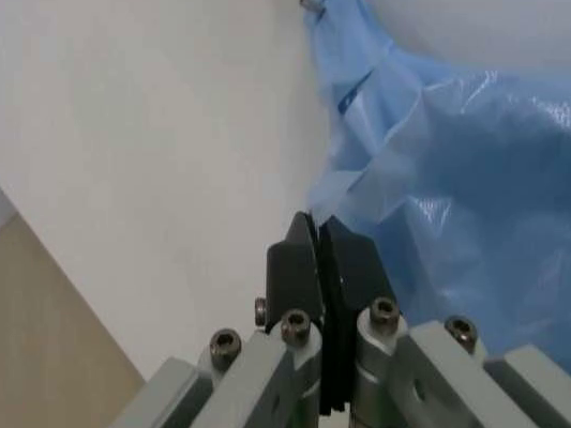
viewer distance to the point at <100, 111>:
385 millimeters
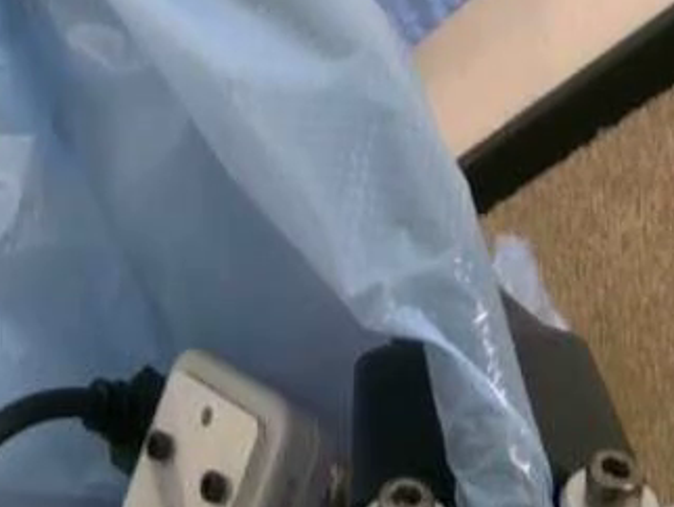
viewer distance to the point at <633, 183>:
487 millimeters
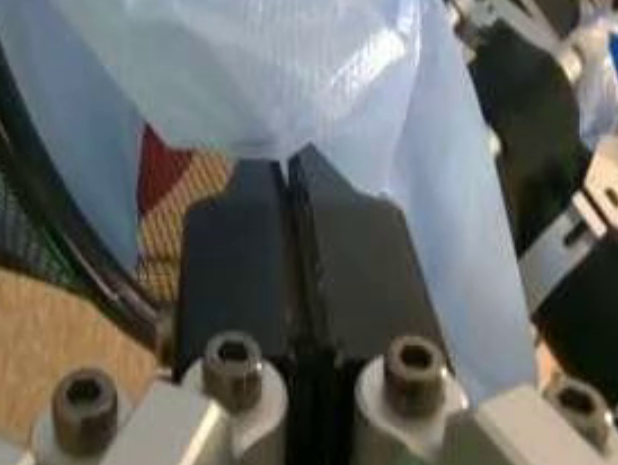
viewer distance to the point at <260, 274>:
107 millimeters
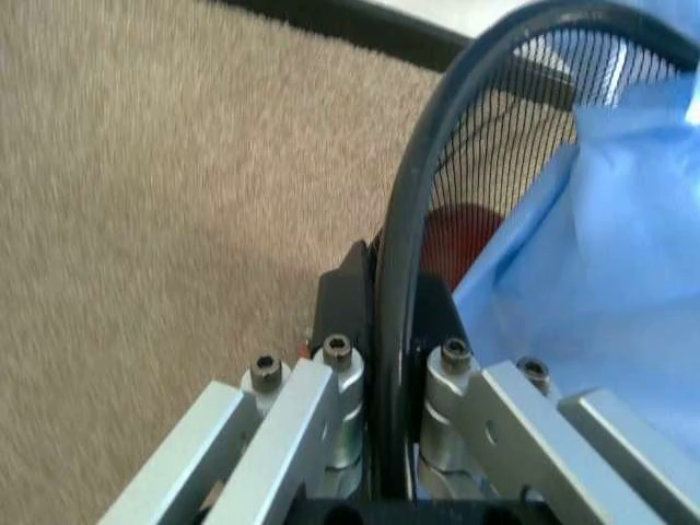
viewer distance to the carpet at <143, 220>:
311 millimeters
